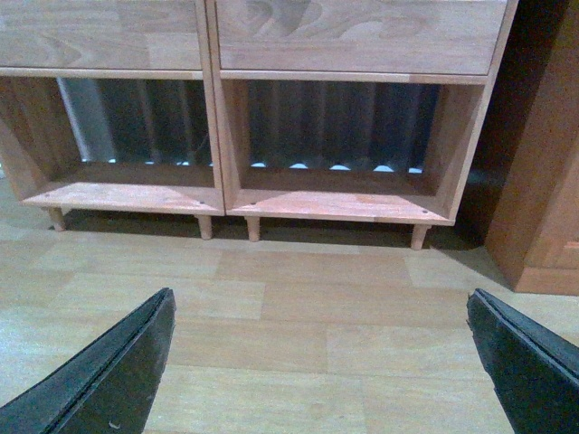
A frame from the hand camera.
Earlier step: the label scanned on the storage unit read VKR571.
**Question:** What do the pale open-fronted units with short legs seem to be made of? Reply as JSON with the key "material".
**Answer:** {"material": "wood"}

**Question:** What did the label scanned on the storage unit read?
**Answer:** The scanned label read VKR571.

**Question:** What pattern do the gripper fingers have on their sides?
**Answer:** Ridges or stripes

**Question:** How far off is the spot at pixel (59,231) from whoever took this picture? Measure in meters. A rough figure will do.
**Answer:** 1.11

**Question:** Let me check the distance from the darker wooden cabinet at (547,182) to the spot at pixel (59,231). Measure in meters. A rough figure will do.
**Answer:** 1.32

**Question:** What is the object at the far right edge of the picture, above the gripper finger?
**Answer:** It is a piece of reddish-brown furniture that looks like a cabinet.

**Question:** State how much farther from the camera the spot at pixel (52,253) is than the darker wooden cabinet at (547,182). Measure in meters. A rough figure will do.
**Answer:** 0.27

